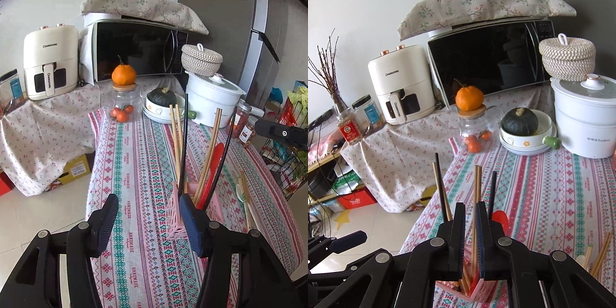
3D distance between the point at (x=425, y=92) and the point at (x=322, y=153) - 25.3 in
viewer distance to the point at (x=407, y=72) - 22.7 in
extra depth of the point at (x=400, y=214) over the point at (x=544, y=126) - 15.7 in
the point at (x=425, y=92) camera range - 25.7 in
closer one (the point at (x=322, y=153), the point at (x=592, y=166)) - the point at (x=592, y=166)
